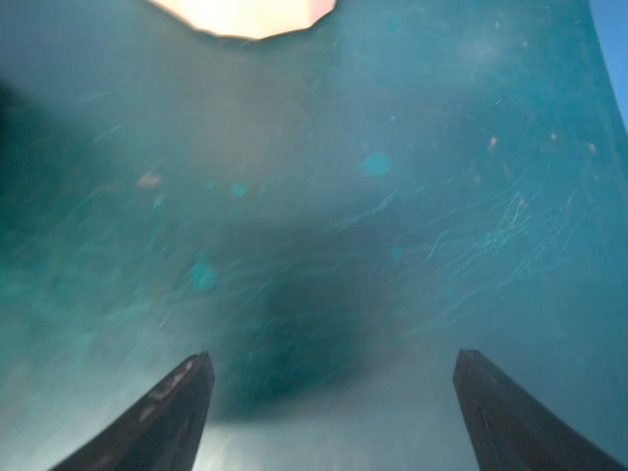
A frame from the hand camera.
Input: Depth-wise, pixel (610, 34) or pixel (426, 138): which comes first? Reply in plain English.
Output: I'd say pixel (426, 138).
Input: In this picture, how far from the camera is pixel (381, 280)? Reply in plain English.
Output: The camera is 15.7 cm from pixel (381, 280).
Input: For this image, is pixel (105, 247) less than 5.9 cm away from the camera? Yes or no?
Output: No
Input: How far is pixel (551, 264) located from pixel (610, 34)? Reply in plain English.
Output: Roughly 25.0 cm in a straight line.
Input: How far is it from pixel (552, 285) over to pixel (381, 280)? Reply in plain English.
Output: ~12.9 cm
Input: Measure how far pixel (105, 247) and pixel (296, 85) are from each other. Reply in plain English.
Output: 14.0 cm or so.
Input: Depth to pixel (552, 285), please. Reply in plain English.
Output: Somewhere near 17.8 cm.
